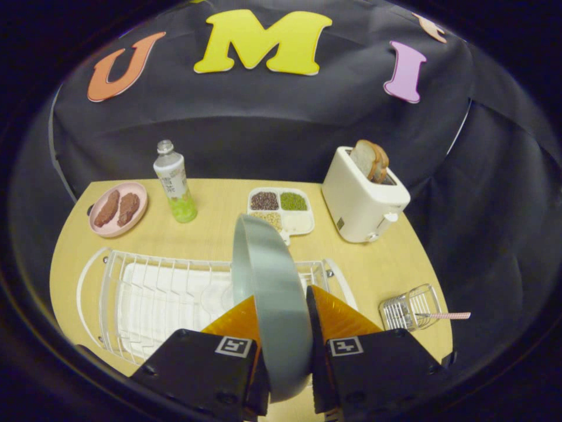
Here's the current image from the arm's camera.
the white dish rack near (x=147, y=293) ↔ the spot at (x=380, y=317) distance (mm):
474
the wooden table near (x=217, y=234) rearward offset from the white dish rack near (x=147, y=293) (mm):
145
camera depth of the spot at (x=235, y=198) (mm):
516
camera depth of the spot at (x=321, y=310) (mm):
101
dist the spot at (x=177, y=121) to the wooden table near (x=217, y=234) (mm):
383
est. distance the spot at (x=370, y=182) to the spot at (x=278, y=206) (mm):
247
